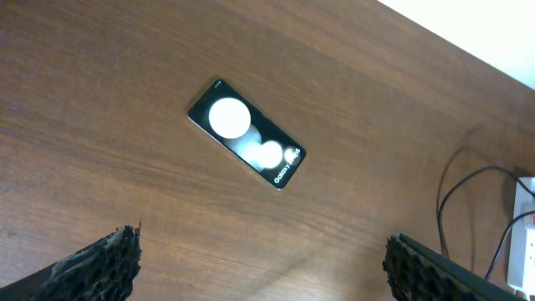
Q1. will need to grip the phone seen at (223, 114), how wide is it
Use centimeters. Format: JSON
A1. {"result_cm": 6.9}

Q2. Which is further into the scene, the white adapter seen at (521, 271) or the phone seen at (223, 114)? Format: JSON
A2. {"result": "white adapter"}

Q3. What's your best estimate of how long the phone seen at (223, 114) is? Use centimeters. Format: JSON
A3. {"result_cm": 16.3}

